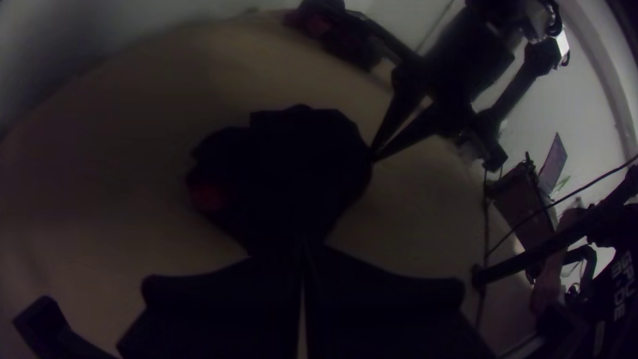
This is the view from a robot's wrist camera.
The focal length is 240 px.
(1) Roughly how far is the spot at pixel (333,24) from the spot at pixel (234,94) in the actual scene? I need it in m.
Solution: roughly 0.375 m
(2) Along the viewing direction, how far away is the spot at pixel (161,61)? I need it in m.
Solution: roughly 0.292 m
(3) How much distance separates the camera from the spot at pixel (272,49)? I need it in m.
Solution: roughly 0.427 m
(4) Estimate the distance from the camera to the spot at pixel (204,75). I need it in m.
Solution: roughly 0.310 m
